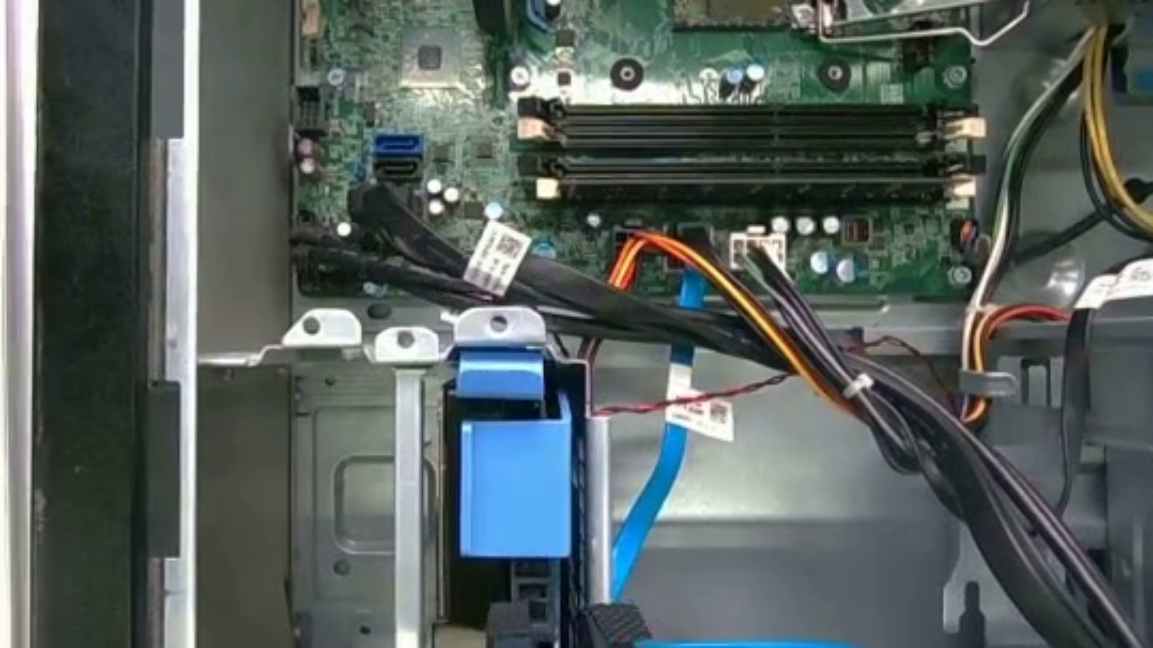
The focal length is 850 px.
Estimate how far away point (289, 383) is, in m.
0.318
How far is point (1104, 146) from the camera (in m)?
0.276
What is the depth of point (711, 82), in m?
0.306
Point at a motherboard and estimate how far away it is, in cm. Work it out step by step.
Location: (559, 41)
Edge pixels: (298, 33), (970, 47)
Apparent size = √((970 − 298)² + (47 − 33)²) = 672 px
Real size ≈ 24.1 cm
Depth = focal length × real size ÷ apparent size = 850 × 24.1 ÷ 672 = 30.5 cm
